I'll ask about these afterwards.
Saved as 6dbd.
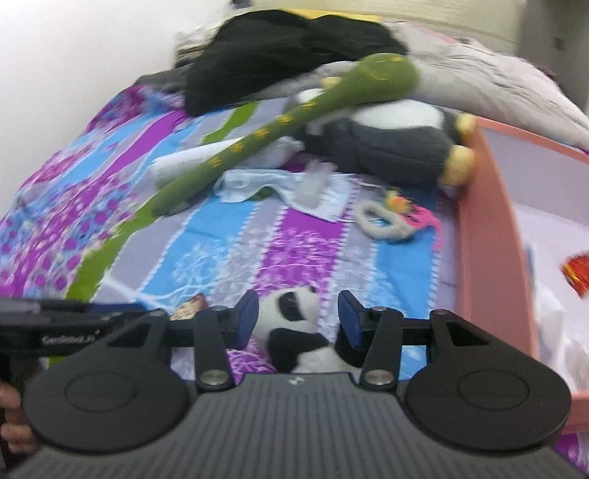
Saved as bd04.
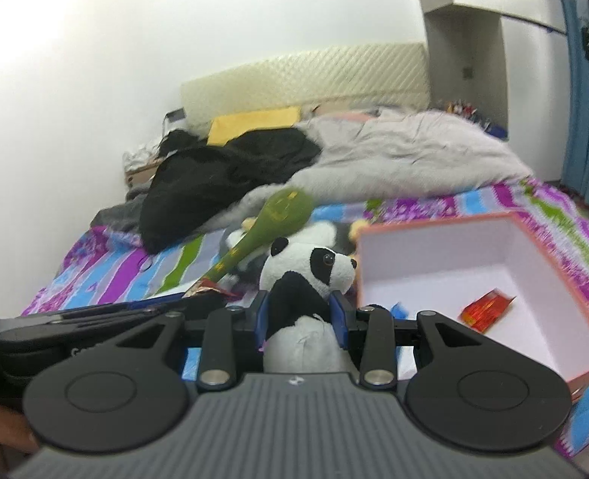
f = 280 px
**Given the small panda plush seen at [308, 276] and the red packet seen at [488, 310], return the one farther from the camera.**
red packet

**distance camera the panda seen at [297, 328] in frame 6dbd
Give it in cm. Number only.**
19.3

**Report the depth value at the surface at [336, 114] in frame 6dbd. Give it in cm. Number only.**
36.1

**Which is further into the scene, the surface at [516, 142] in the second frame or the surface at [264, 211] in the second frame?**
surface at [516, 142] in the second frame

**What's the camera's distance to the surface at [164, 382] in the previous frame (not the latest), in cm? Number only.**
5.2

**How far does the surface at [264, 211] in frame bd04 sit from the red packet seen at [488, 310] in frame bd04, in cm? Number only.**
44.0

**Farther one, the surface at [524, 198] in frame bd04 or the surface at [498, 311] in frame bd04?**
surface at [524, 198] in frame bd04

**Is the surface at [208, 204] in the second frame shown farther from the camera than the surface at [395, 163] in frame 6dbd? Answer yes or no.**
Yes.

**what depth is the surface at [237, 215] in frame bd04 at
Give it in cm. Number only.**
75.4

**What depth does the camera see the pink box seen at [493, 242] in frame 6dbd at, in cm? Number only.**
18.5

